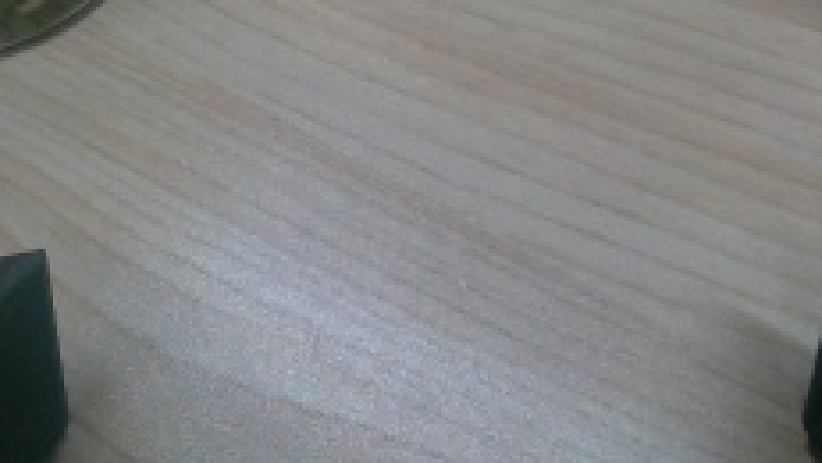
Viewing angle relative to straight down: 27°
